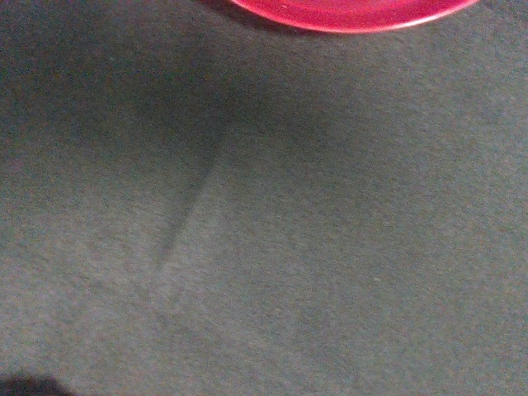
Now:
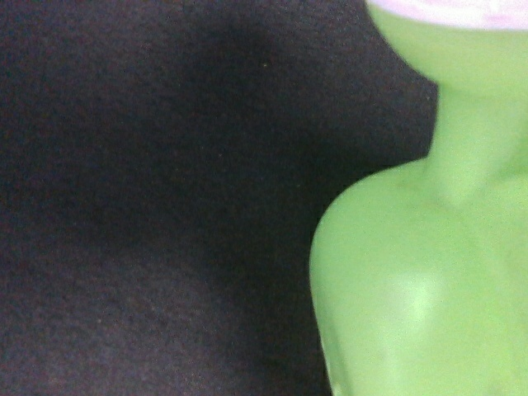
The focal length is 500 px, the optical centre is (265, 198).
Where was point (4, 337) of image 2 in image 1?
out of view
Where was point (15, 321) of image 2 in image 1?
out of view
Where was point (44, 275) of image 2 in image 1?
out of view
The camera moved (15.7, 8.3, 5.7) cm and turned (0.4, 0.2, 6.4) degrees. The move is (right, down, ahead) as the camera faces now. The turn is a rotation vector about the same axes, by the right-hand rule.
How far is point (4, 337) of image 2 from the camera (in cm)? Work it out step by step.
Match in image 1: out of view, so can't triangulate
Depth by eye ≈ 15.4 cm
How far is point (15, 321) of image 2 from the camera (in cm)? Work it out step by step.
Match in image 1: out of view, so can't triangulate
Depth by eye ≈ 15.4 cm
